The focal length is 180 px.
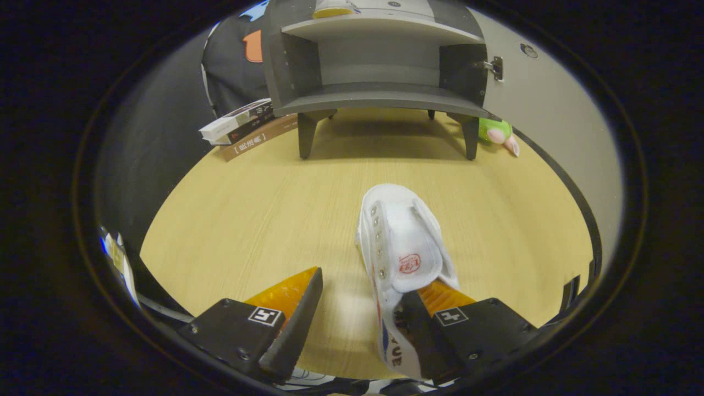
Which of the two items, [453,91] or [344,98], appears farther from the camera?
[453,91]

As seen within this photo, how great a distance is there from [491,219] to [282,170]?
1.223ft

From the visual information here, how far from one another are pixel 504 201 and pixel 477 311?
0.247m

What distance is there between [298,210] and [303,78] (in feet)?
1.043

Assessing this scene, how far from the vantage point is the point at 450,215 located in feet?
0.705

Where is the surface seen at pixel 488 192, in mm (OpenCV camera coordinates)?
(217, -25, 240)

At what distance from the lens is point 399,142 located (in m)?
0.371

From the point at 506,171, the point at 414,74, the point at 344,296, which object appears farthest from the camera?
the point at 414,74

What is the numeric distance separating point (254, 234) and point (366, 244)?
15.9cm

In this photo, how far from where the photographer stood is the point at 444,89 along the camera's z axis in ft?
1.087

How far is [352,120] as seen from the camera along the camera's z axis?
0.500 meters

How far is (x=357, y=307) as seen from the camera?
0.146 m

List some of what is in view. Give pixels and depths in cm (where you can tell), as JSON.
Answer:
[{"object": "shoe cabinet", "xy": [379, 60]}, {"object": "wooden counter", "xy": [247, 219], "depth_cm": 24.1}, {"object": "green plush toy", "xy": [498, 135], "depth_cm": 30.8}, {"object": "small white shoe", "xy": [399, 242]}]

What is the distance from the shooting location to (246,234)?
0.723 ft

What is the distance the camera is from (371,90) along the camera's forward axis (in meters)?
0.276

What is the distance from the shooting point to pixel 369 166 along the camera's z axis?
308 millimetres

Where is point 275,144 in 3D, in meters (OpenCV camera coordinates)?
(-0.219, -0.187, 0.423)

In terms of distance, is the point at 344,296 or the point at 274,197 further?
the point at 274,197
